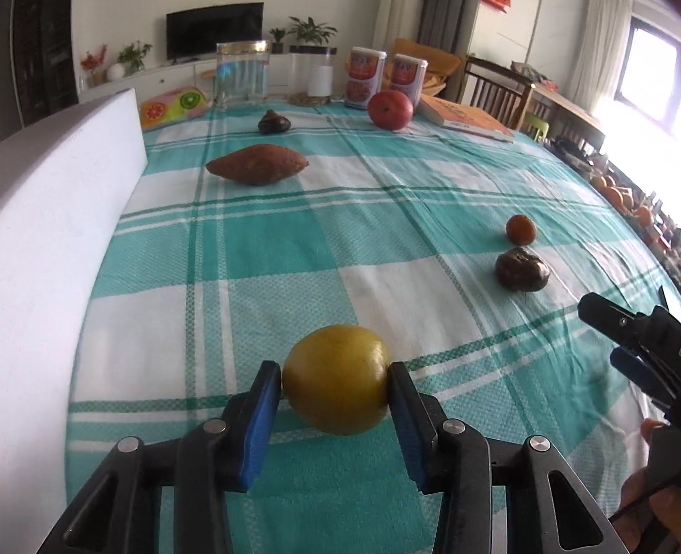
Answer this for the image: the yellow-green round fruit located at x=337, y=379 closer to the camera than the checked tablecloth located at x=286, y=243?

yes

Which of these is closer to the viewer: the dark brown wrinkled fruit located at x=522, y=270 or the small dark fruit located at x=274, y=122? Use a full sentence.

In the comparison between the dark brown wrinkled fruit located at x=522, y=270 and the small dark fruit located at x=274, y=122, the closer to the camera is the dark brown wrinkled fruit.

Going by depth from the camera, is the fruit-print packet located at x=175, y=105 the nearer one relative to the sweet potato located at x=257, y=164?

no

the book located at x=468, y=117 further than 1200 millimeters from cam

no

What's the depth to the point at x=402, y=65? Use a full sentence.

Along the camera's viewing axis, the point at x=402, y=65 is 445 millimeters out.

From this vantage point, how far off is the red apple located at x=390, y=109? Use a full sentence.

Seen from the camera, the red apple located at x=390, y=109 lies at a depth of 388 millimeters.

